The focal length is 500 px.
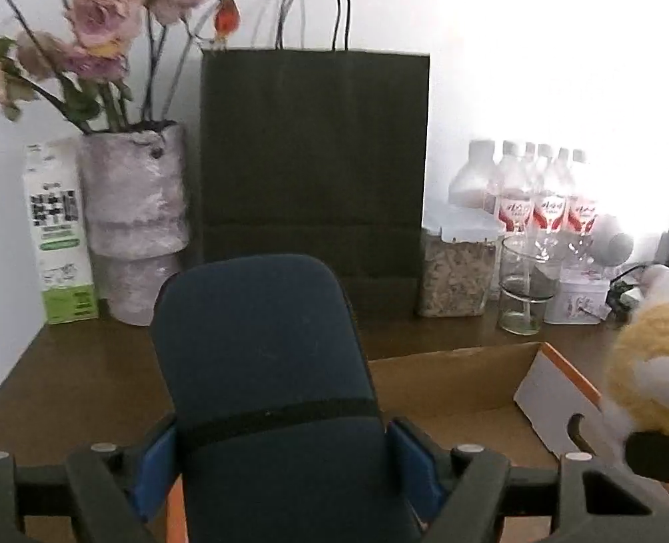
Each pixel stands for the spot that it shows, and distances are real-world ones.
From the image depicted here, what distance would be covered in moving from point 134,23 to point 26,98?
0.487 ft

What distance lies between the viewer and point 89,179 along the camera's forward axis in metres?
0.517

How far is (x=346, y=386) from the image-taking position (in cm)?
14.1

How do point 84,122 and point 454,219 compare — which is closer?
point 84,122

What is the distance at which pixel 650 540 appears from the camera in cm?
5.6

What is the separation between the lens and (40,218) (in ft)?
1.728

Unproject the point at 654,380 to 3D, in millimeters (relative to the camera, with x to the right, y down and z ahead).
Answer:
(120, 38, 155)

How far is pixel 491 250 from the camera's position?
611mm

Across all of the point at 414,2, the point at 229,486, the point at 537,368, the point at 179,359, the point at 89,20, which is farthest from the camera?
the point at 414,2

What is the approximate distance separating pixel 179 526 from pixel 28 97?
0.449m

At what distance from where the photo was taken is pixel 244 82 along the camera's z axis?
0.509m

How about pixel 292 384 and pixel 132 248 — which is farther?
pixel 132 248

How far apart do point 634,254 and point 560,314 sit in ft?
0.923

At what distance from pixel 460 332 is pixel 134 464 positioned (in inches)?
21.81

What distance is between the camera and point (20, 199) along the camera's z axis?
0.609 metres

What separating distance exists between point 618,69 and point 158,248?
724 millimetres

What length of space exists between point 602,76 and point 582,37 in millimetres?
68

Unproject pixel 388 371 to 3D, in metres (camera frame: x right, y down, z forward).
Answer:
(0.046, 0.084, 0.417)

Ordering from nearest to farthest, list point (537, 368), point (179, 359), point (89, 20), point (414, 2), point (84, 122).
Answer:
point (179, 359) < point (89, 20) < point (537, 368) < point (84, 122) < point (414, 2)

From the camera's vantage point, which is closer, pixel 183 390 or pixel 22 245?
pixel 183 390

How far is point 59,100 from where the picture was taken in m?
0.460

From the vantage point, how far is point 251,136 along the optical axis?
1.727 ft

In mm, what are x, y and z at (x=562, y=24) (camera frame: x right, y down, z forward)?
(342, -365, 614)
